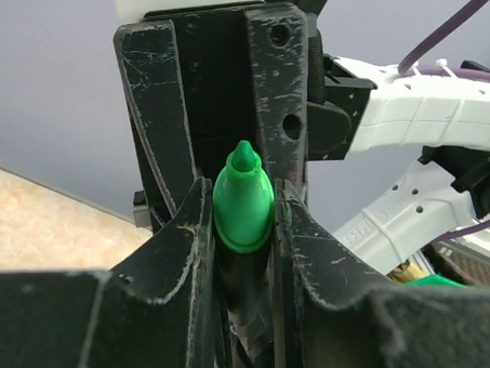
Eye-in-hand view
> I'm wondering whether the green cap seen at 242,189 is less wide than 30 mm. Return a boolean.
true
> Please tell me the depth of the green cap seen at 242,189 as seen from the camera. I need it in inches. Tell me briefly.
From the viewpoint of this photo, the green cap seen at 242,189 is 4 in away.
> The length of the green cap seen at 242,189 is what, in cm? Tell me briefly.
At full length, the green cap seen at 242,189 measures close to 3 cm.
